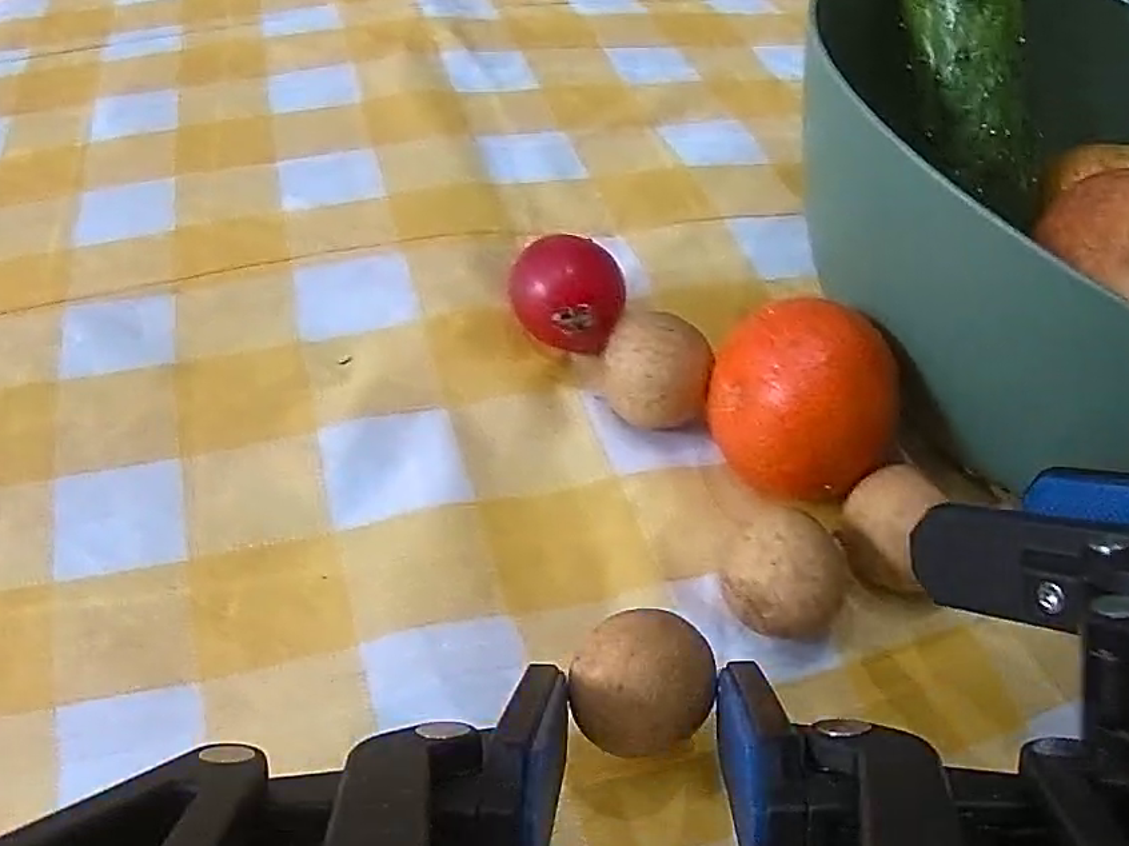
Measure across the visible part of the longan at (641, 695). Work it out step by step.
True span ≈ 2.4 cm
Opposite edges: (641, 609), (641, 758)
Apparent span = 758 - 609 = 149 px
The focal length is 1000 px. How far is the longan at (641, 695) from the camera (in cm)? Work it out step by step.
Distance = focal length × true span / apparent span = 1000 × 2.4 / 149 = 16.1 cm
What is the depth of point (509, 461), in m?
0.220
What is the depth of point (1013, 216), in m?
0.253
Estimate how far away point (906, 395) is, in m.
0.224
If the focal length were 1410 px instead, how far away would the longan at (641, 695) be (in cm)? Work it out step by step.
Distance = focal length × true span / apparent span = 1410 × 2.4 / 149 = 22.7 cm
